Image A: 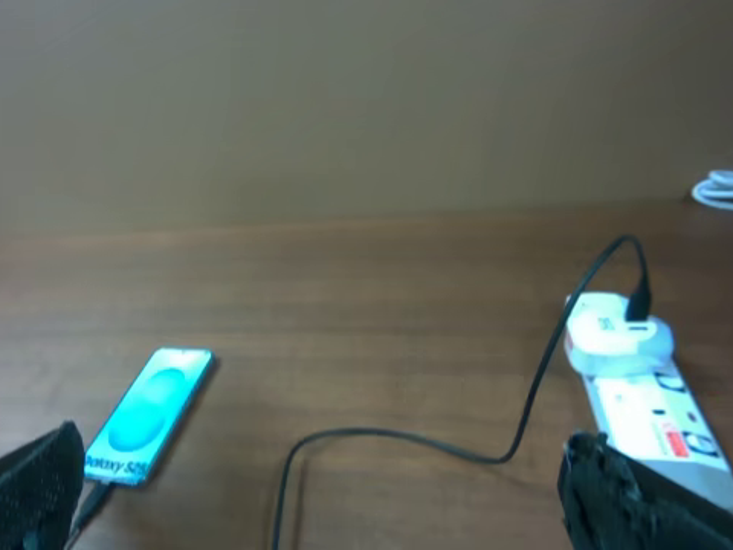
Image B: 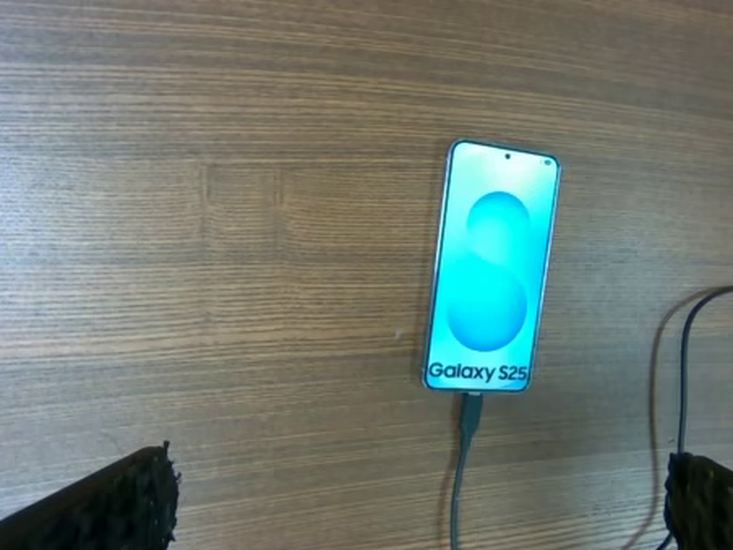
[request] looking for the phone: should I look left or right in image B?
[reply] right
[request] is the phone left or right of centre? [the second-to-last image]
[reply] left
